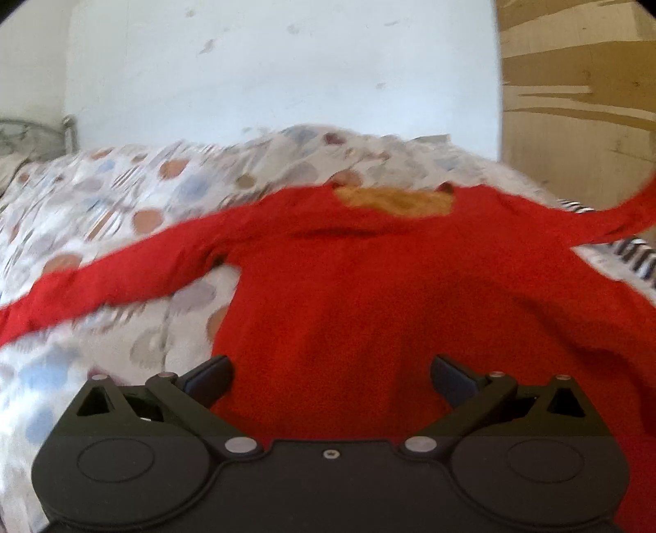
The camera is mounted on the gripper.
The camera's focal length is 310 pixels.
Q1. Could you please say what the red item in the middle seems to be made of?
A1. It seems to be made of a soft knitted fabric.

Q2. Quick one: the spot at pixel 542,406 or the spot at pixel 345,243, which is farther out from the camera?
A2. spot at pixel 345,243

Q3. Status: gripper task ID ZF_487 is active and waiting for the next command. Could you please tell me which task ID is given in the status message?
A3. The task ID is ZF_487.

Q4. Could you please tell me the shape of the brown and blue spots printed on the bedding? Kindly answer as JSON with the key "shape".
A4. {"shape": "round"}

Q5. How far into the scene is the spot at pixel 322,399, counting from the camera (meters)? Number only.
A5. 0.134

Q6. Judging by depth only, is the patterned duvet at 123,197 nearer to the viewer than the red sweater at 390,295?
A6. No

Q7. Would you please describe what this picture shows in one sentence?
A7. A red long-sleeved garment lies spread out on a bed with spotted bedding, with a dark gripper at the bottom of the view and a pale wall behind.

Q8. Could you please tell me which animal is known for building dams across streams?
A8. The beaver is known for building dams across streams.

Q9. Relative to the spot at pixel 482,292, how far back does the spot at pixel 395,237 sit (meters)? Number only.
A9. 0.077

